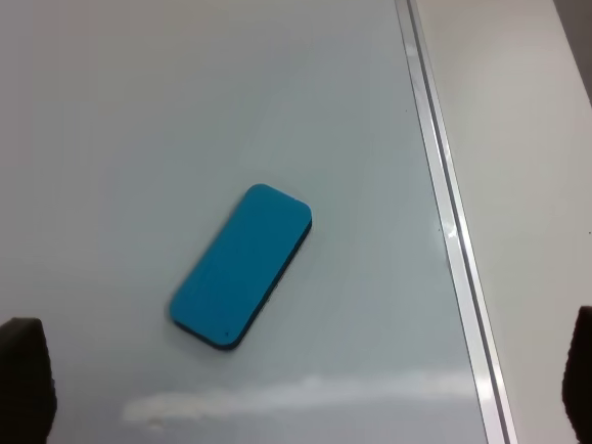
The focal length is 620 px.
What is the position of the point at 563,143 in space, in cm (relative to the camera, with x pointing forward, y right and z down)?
(47.2, 20.2, -5.9)

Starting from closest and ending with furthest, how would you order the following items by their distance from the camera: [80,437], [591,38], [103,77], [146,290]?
[80,437], [146,290], [103,77], [591,38]

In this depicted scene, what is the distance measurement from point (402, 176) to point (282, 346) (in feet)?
0.509

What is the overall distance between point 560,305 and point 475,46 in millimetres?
233

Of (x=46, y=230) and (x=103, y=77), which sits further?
(x=103, y=77)

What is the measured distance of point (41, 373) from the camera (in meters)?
0.115

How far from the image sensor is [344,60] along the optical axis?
0.516m

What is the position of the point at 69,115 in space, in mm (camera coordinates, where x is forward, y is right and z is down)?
(488, -177, -83)

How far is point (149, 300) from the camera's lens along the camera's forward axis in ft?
1.345

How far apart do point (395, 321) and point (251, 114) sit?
199 mm

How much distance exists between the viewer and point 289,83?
504mm

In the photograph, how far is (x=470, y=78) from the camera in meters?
0.506

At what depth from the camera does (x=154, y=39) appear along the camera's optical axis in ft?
1.737

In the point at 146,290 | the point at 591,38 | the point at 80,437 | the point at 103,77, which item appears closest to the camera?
the point at 80,437

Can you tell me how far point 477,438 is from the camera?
0.367 m

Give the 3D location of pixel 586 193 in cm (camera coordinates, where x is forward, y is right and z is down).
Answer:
(44.9, 20.8, -2.0)

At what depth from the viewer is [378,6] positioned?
54.8 centimetres

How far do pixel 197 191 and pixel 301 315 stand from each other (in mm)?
121

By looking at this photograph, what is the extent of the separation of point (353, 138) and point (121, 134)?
17.8cm

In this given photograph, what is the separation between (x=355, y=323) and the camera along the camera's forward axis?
40.1 cm

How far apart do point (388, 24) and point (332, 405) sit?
1.076 ft
